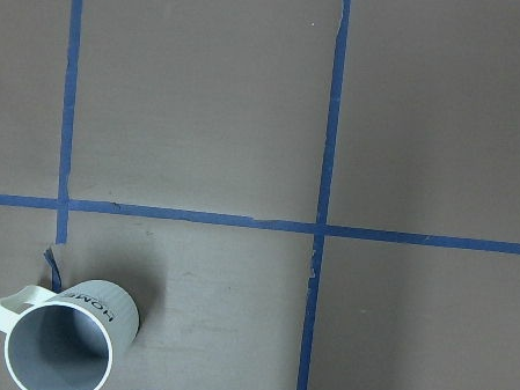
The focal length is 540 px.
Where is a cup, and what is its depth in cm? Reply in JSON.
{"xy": [64, 339], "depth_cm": 49.9}
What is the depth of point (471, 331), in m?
0.515
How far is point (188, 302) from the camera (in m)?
0.510
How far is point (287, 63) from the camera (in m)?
0.491
